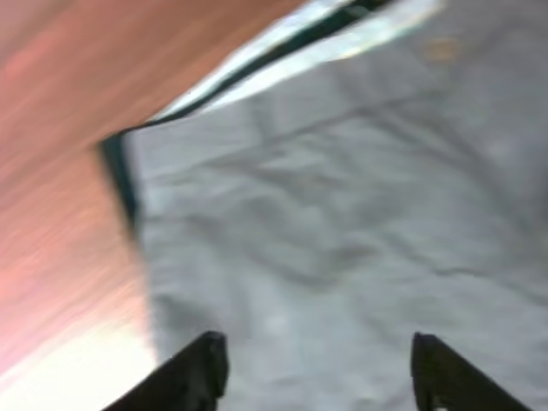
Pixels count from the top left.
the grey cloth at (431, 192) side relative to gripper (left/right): right
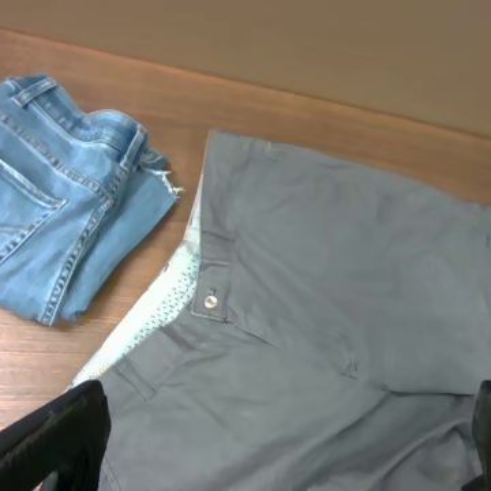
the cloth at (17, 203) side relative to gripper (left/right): left
